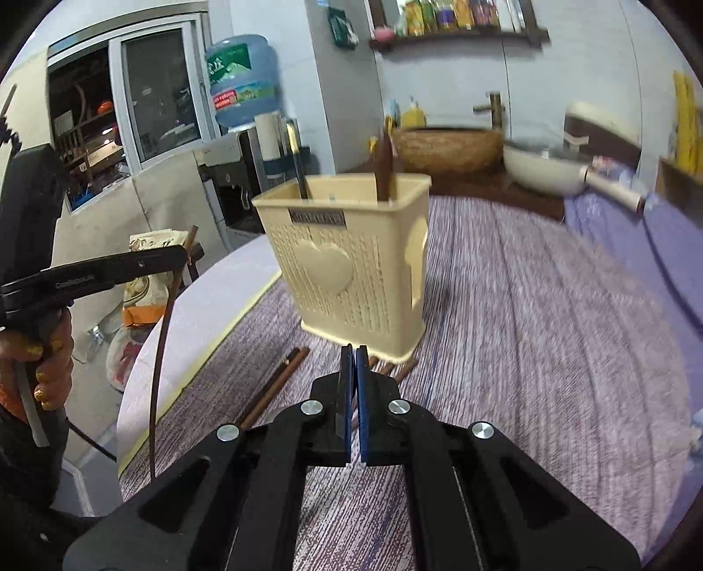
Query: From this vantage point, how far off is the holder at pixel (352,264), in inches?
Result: The holder at pixel (352,264) sits about 8.0 inches away.
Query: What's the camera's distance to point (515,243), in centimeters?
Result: Somewhere near 38.5 centimeters.
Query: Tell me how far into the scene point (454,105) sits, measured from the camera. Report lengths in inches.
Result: It's 35.2 inches away.
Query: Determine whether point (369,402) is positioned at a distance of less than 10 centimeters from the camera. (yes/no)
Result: yes
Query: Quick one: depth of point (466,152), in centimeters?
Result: Around 65.8 centimeters.
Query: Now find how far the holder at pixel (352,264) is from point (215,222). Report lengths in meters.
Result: About 1.155 meters apart.
